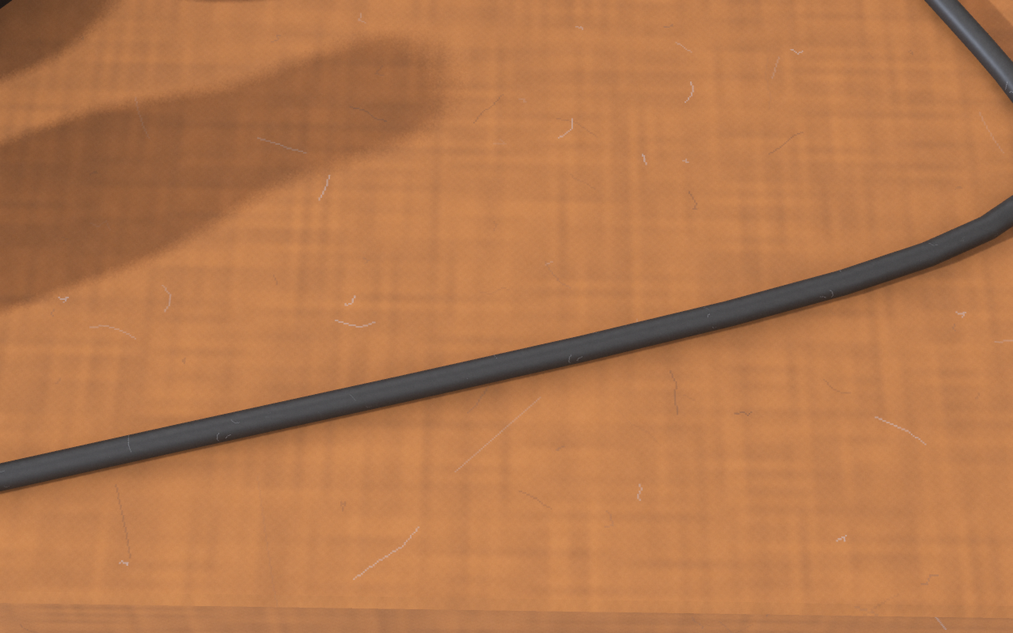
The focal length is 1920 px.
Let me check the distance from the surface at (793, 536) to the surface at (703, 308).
~5.7 cm
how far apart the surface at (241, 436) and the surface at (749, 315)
~12.0 cm
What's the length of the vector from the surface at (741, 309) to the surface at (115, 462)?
~14.6 cm
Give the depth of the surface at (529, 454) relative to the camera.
~43.3 cm
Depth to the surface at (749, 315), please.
~44.6 cm
